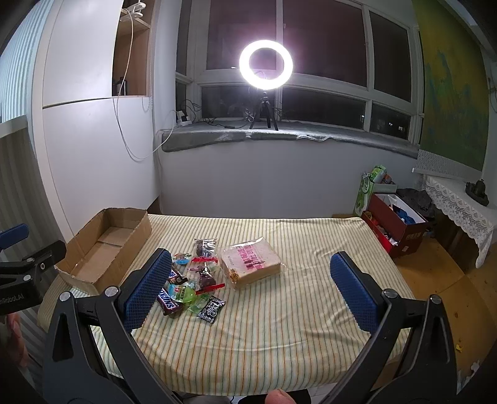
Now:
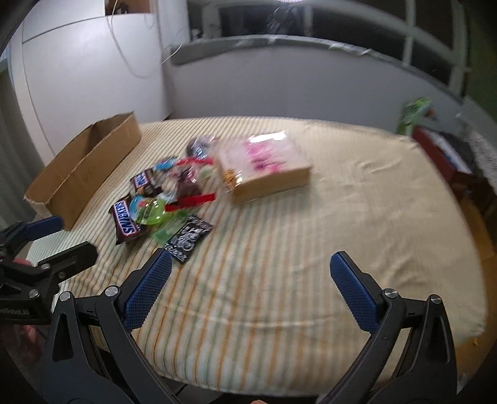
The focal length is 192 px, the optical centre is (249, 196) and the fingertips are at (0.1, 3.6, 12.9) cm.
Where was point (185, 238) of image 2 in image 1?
[211, 309]
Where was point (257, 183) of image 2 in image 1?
[248, 276]
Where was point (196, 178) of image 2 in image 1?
[209, 272]
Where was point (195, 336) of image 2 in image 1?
[226, 360]
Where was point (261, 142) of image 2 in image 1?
[248, 247]
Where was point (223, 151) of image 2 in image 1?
[226, 255]
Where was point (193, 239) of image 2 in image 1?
[216, 309]
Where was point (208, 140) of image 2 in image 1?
[212, 244]
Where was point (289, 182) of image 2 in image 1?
[267, 273]
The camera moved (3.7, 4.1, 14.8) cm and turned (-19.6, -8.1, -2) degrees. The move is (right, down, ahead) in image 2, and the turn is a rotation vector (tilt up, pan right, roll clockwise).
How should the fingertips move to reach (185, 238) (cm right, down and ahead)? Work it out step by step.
Match in image 1: (211, 309)
Lens distortion: too large to triangulate
Estimated depth ≈ 17.9 cm
Right of the camera ≈ -6.3 cm
Down from the camera ≈ 4.1 cm
From the fingertips = (right, down, depth) - fingertips = (-6.3, 4.1, 17.9) - (0.1, 3.6, 12.9) = (-6.4, 0.5, 5.0) cm
Between the fingers? no
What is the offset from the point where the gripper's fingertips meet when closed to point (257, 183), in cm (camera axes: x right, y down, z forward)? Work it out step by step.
Match in image 1: (248, 276)
Lens distortion: too large to triangulate
Estimated depth ≈ 20.1 cm
Right of the camera = (x - centre x) * depth / focal length = (257 - 249) * 20.1 / 192 = 0.8 cm
Down from the camera = (y - centre y) * depth / focal length = (183 - 196) * 20.1 / 192 = -1.4 cm
From the fingertips = (right, down, depth) - fingertips = (0.8, -1.4, 20.1) - (0.1, 3.6, 12.9) = (0.7, -5.0, 7.2) cm
Between the fingers? no
